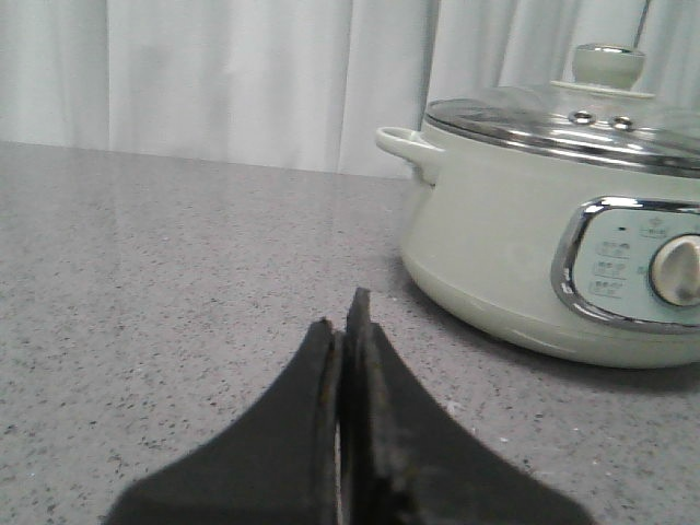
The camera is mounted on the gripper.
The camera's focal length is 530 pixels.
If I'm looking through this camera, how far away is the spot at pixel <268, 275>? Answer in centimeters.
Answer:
The spot at pixel <268, 275> lies at roughly 42 centimetres from the camera.
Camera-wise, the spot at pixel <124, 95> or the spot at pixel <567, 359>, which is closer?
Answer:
Out of the spot at pixel <124, 95> and the spot at pixel <567, 359>, closest to the camera is the spot at pixel <567, 359>.
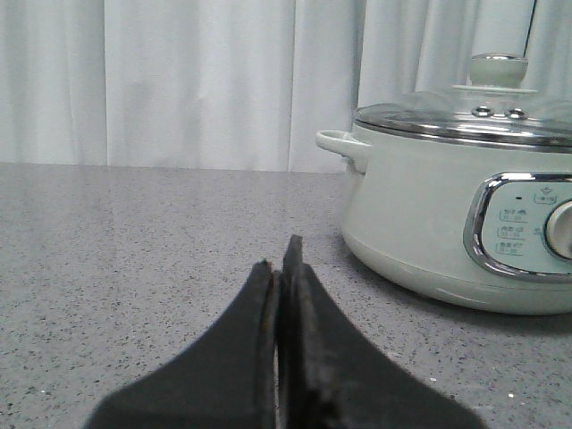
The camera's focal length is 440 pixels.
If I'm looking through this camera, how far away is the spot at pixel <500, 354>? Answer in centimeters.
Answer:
The spot at pixel <500, 354> lies at roughly 29 centimetres from the camera.
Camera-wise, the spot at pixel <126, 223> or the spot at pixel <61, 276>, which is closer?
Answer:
Out of the spot at pixel <126, 223> and the spot at pixel <61, 276>, closest to the camera is the spot at pixel <61, 276>.
